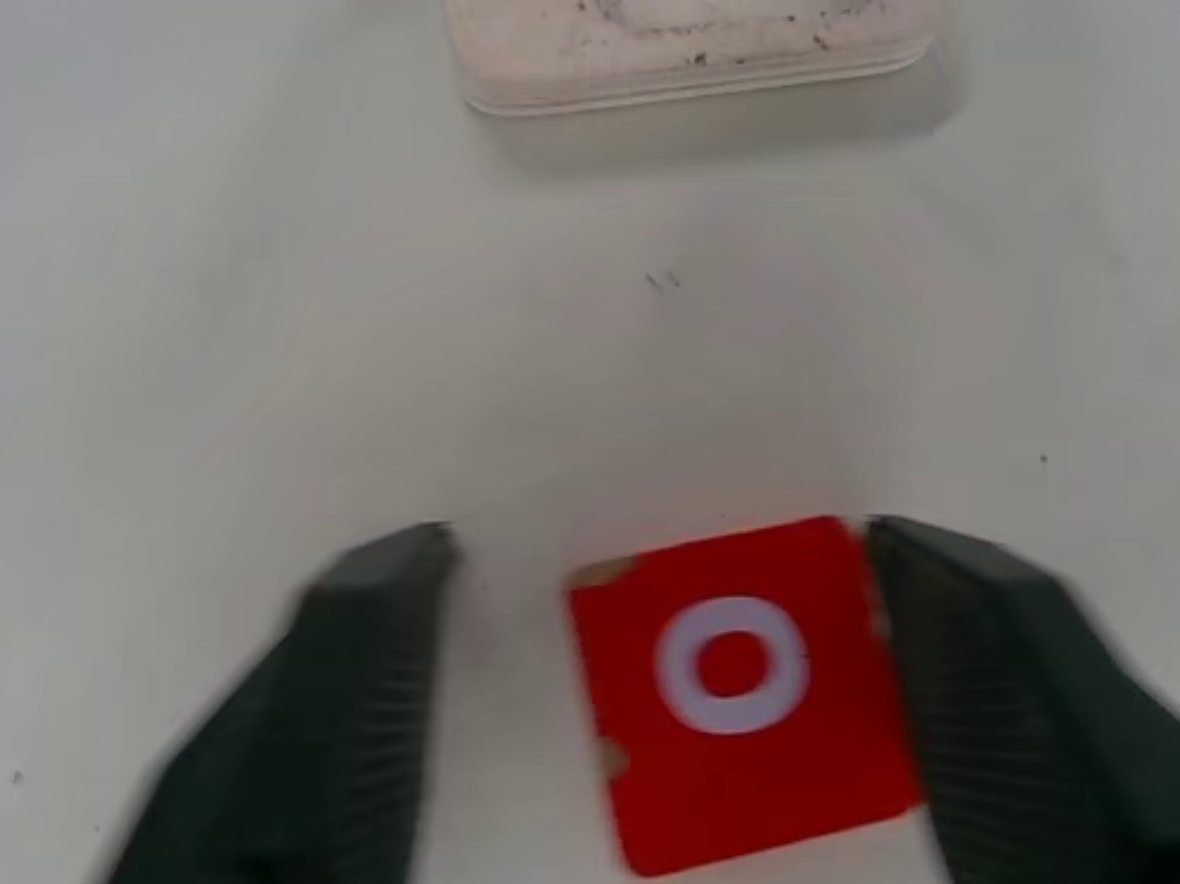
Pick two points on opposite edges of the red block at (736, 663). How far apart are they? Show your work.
True span ≈ 3.3 cm
Opposite edges: (709, 541), (776, 844)
Apparent span = √((776 − 709)² + (844 − 541)²) = 310 px
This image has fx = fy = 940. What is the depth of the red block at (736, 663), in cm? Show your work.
Depth = focal length × true span / apparent span = 940 × 3.3 / 310 = 10.0 cm
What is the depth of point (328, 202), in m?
0.122
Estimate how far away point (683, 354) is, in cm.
12.3
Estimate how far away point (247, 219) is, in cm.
12.2
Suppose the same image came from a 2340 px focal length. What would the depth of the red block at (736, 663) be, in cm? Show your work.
Depth = focal length × true span / apparent span = 2340 × 3.3 / 310 = 24.9 cm
